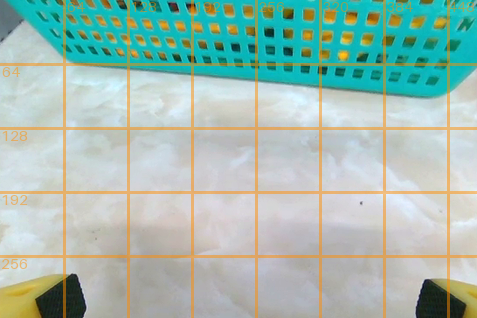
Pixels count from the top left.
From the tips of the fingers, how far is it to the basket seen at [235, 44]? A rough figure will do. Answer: Approx. 17 centimeters.
